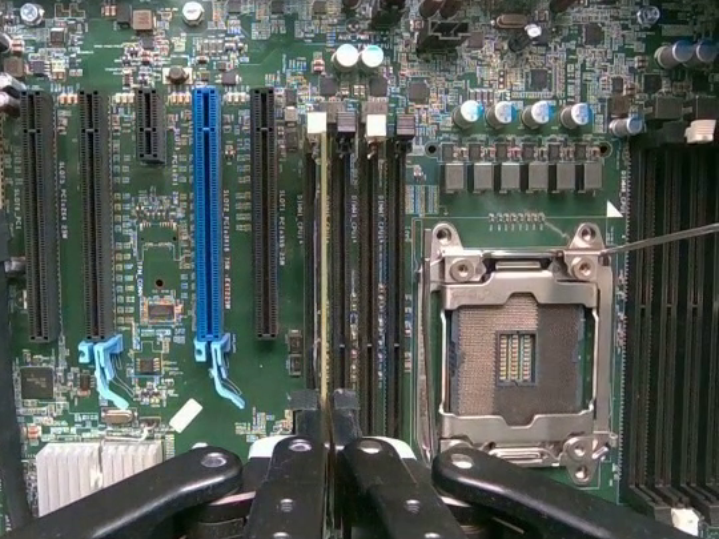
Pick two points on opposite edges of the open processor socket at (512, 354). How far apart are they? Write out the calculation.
Actual size ~ 7.5 cm
Edges: (421, 354), (611, 354)
Size in the image = 611 - 421 = 190 px
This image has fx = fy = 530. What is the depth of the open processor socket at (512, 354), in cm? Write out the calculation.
Depth = focal length * actual size / size in the image = 530 * 7.5 / 190 = 20.9 cm
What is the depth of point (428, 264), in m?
0.198
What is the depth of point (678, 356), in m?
0.203
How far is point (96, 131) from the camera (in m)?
0.189
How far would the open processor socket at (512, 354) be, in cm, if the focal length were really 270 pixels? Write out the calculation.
Depth = focal length * actual size / size in the image = 270 * 7.5 / 190 = 10.7 cm
